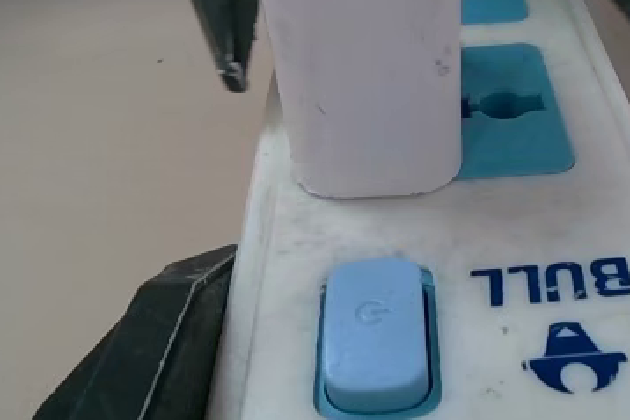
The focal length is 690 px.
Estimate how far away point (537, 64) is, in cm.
11.1
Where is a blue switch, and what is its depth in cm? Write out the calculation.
Position in the image: (372, 329)
Edges: (320, 339), (426, 333)
Apparent span = √((426 - 320)² + (339 - 333)²) = 106 px
True span ≈ 1.1 cm
Distance from the camera = focal length · true span / apparent span = 690 · 1.1 / 106 = 7.2 cm
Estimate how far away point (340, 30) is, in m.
0.078
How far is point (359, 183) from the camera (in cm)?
9.0
